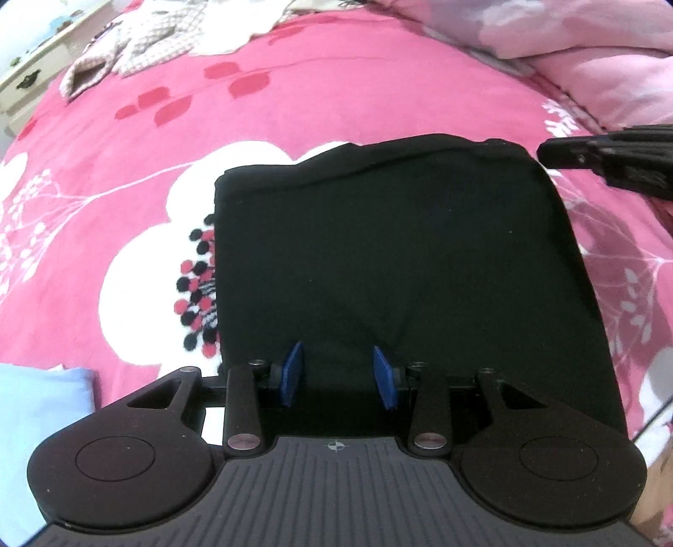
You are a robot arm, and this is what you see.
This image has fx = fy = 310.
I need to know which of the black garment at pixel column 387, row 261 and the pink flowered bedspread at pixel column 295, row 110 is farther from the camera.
the pink flowered bedspread
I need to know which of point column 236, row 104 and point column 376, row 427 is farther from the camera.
point column 236, row 104
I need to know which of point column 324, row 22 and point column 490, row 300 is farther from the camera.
point column 324, row 22
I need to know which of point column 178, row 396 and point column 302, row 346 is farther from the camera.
point column 302, row 346
